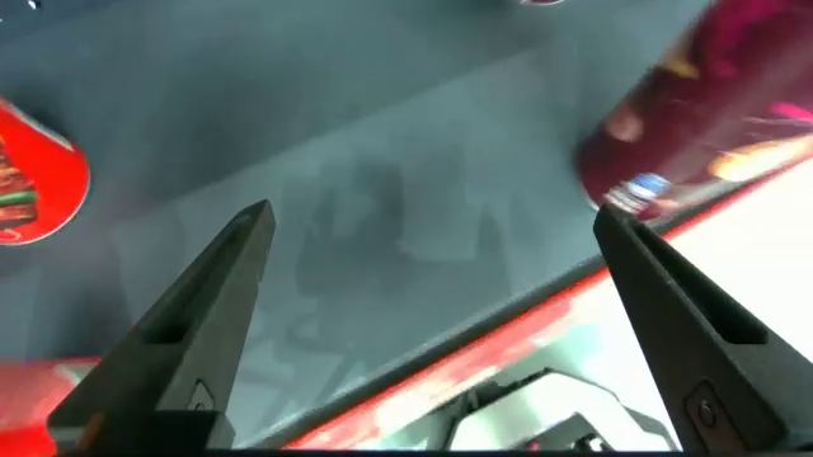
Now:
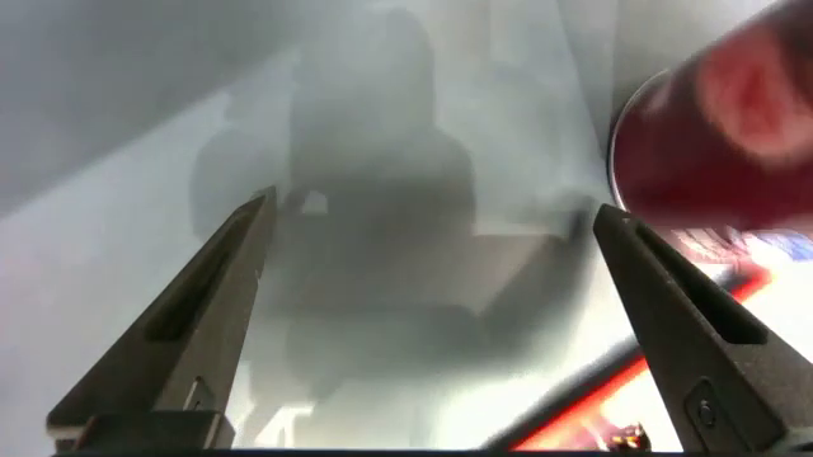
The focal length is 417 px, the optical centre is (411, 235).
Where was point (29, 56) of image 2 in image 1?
[277, 86]
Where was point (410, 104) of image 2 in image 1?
[480, 126]
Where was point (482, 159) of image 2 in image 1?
[519, 157]
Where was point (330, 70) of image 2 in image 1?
[437, 106]
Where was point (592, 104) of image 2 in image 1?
[581, 134]
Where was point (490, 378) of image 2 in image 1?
[521, 275]
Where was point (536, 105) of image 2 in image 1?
[550, 133]
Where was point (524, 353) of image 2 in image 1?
[541, 262]
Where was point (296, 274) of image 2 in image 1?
[411, 208]
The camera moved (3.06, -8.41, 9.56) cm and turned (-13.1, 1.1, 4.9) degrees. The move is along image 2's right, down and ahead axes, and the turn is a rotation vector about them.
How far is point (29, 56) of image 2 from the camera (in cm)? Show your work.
In image 1: (277, 86)
Lens distortion: small
Corrected for the turn = (277, 86) rotated by (13.1, -1.1, -4.9) degrees = (234, -20)
Parallax in x = 234 - 29 = 205 px
Pixels from centre = 234 - 411 = -177 px
Depth = (focal length * move right - pixels from centre * move ahead) / parallax = (417 * 3.06 - (-177) * 9.56) / 205 = (1276.02 - (-1692.12)) / 205 = 2968.14 / 205 = 14.5 cm
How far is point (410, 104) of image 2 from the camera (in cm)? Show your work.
In image 1: (480, 126)
Lens distortion: small
Corrected for the turn = (480, 126) rotated by (13.1, -1.1, -4.9) degrees = (463, 10)
Parallax in y = 10 - 104 = -94 px
Pixels from centre = 10 - 235 = -225 px
Depth = (focal length * move down - pixels from centre * move ahead) / parallax = (417 * (-8.41) - (-225) * 9.56) / (-94) = (-3506.97 - (-2151)) / (-94) = -1355.97 / (-94) = 14.4 cm
